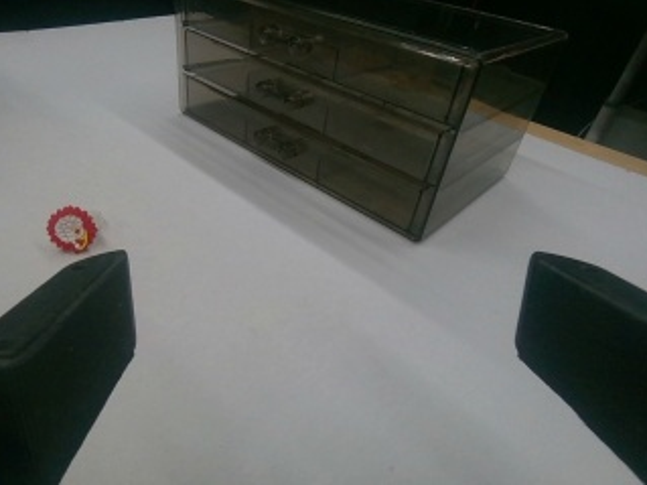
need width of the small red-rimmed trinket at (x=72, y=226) It's about 2.2 cm across.
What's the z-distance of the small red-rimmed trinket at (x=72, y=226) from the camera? The camera is 22.0 cm from the small red-rimmed trinket at (x=72, y=226).
